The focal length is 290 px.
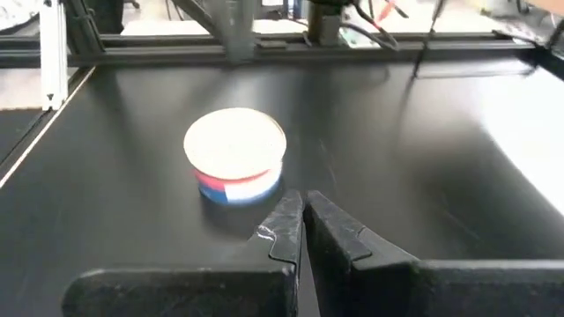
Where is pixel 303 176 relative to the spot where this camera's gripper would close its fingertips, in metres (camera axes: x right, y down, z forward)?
(0.011, 0.001, 0.168)

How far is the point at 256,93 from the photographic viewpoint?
1.262 ft

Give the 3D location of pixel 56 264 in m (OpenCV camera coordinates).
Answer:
(-0.165, 0.079, 0.208)

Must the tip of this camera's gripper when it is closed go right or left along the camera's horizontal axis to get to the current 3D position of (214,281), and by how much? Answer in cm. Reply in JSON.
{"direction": "left", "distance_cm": 1.9}

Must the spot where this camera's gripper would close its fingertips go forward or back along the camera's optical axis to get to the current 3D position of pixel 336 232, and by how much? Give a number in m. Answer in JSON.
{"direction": "back", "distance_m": 0.037}

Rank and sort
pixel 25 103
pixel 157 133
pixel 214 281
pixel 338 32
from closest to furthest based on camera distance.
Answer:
pixel 214 281 < pixel 157 133 < pixel 25 103 < pixel 338 32

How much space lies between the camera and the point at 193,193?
0.260 m

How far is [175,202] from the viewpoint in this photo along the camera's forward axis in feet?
0.825

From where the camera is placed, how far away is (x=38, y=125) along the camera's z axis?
326mm

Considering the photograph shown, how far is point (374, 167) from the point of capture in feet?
0.945

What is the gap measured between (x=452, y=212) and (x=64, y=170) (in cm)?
36.5

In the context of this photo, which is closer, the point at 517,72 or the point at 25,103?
the point at 25,103

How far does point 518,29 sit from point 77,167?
2.318 feet

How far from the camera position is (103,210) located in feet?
0.803

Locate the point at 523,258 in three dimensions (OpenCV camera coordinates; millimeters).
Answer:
(188, 79, 219)

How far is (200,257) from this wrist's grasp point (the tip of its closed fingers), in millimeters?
140

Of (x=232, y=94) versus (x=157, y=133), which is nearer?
(x=157, y=133)

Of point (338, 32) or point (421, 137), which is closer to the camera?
point (421, 137)

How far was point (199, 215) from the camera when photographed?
24.3 cm

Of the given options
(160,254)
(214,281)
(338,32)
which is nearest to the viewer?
(214,281)

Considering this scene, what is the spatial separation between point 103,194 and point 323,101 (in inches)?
10.49

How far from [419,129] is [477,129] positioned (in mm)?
71

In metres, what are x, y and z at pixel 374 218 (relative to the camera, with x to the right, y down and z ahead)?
(0.079, 0.053, 0.243)

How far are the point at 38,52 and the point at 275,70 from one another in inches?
14.71

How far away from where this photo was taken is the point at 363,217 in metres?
0.244

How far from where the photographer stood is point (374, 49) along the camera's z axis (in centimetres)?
45.7

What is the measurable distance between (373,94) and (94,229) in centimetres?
34.8
